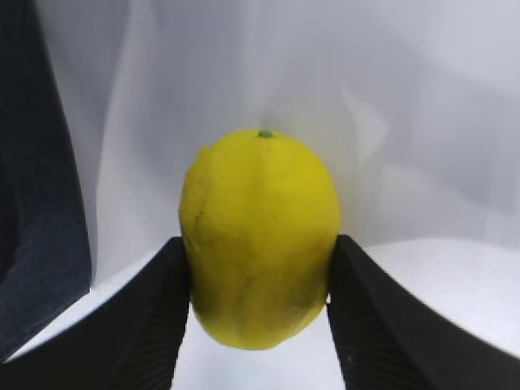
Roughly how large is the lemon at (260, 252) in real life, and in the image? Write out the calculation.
Physical size ≈ 6.3 cm
Opposite edges: (260, 131), (260, 348)
Size in the image = 348 − 131 = 217 px
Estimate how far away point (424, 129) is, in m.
0.12
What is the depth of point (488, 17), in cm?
10.1
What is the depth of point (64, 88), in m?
0.19
